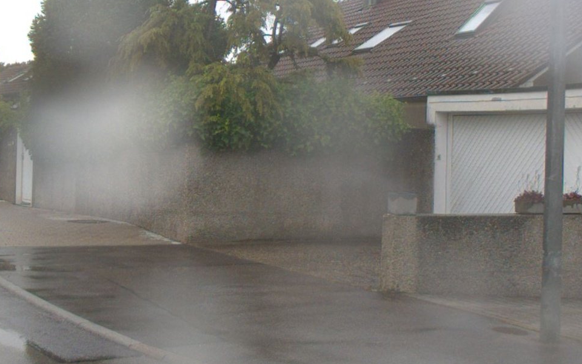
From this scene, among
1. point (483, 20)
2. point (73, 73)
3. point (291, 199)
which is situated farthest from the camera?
point (483, 20)

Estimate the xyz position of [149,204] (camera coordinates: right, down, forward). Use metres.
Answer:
(-2.37, 0.37, 16.32)

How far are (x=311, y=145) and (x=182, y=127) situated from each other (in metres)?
2.10

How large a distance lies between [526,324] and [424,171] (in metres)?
8.09

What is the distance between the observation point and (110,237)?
15.2 meters

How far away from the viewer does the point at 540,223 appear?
37.1 feet

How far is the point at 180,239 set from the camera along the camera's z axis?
50.1 feet

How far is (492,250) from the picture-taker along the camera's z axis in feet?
36.4

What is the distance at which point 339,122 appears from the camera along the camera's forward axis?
615 inches

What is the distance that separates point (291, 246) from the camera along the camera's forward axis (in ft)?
49.1

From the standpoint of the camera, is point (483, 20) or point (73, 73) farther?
point (483, 20)

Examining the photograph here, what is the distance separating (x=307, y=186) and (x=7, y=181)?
10.7 metres

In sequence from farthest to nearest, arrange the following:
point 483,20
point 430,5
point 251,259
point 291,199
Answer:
point 430,5, point 483,20, point 291,199, point 251,259

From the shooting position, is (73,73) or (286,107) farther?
(73,73)

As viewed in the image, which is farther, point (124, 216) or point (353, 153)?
point (124, 216)

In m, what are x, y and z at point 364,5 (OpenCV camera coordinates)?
(2.38, -5.50, 32.30)

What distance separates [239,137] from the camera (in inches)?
589

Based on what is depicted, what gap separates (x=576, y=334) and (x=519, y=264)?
280 centimetres

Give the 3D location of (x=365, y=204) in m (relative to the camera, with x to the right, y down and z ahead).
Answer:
(1.22, 0.35, 16.40)

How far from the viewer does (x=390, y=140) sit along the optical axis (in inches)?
648

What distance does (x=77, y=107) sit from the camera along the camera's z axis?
17.9 m

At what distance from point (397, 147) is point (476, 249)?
5.75m

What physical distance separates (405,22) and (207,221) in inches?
499
